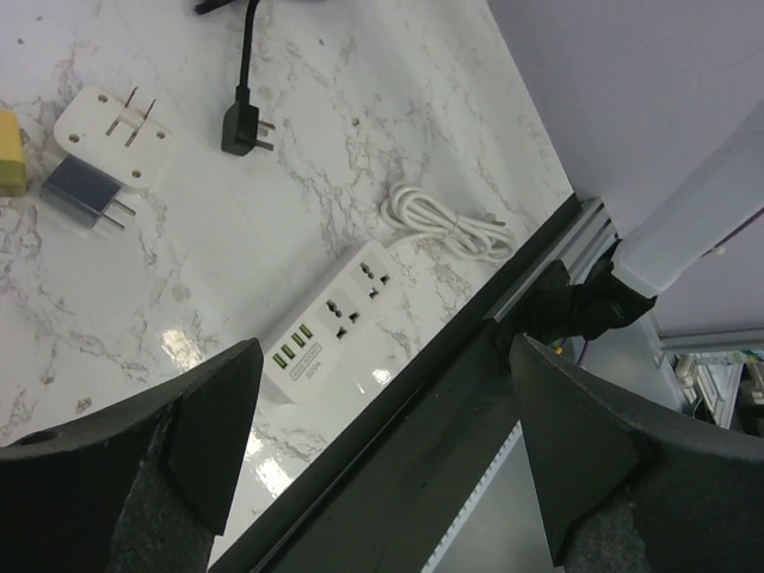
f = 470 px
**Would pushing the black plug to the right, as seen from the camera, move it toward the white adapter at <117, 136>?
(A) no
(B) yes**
(A)

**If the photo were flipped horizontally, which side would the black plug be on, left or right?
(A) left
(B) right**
(B)

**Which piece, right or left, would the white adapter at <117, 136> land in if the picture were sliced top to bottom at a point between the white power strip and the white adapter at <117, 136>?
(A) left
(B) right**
(A)

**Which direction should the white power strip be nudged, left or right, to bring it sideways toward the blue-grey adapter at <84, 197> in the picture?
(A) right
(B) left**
(B)

